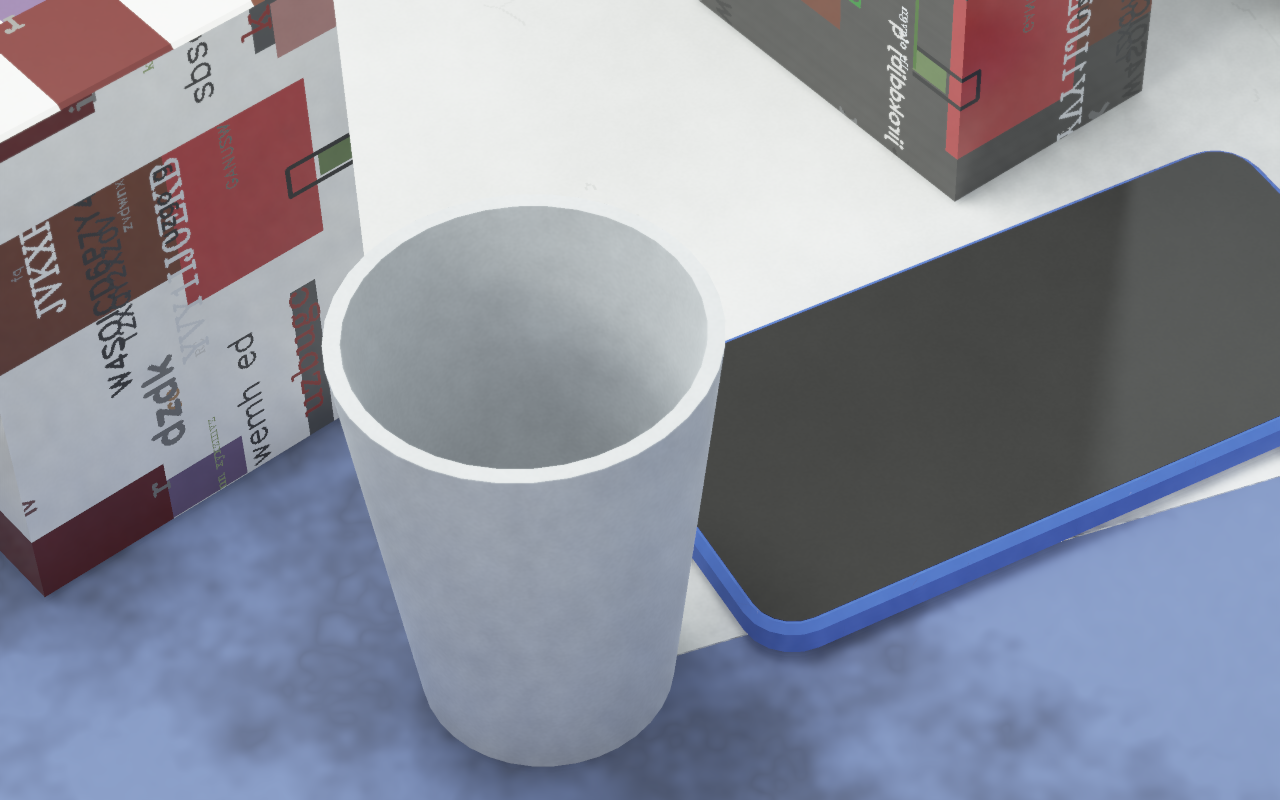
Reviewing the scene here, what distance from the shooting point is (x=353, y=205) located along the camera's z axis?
0.632 metres

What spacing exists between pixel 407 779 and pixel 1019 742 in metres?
0.112

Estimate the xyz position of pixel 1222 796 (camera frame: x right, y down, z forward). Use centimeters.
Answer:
(10.5, 7.1, 59.8)

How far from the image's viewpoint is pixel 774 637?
619 millimetres

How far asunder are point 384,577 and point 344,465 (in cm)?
3.1

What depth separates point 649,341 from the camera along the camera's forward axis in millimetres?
587

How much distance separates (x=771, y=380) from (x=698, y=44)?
0.369ft

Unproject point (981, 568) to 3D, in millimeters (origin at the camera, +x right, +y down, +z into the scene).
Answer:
(65, 32, 631)

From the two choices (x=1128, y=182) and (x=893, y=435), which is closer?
(x=893, y=435)

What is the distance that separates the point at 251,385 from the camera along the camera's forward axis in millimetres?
642

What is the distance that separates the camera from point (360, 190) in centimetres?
71.2

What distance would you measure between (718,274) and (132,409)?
0.134 meters

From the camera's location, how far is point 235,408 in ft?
2.107

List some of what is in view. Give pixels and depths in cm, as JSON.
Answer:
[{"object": "cup", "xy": [532, 383], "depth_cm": 60.4}]

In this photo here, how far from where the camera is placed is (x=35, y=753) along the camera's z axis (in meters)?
0.612

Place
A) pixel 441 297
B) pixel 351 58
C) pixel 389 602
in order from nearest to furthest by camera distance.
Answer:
1. pixel 441 297
2. pixel 389 602
3. pixel 351 58

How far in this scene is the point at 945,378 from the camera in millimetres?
659

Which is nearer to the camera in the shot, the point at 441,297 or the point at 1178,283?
the point at 441,297
